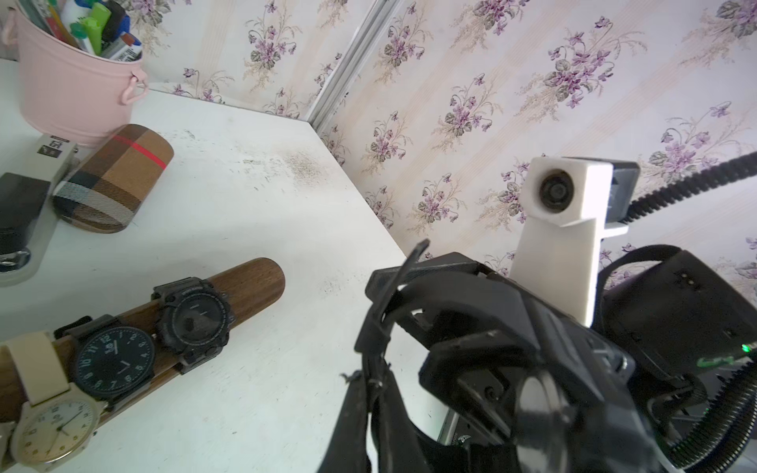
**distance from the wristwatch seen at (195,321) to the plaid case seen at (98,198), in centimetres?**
18.2

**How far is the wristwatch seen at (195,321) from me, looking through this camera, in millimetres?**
210

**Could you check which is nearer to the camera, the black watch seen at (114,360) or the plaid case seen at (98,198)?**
black watch

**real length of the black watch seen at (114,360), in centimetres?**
5.5

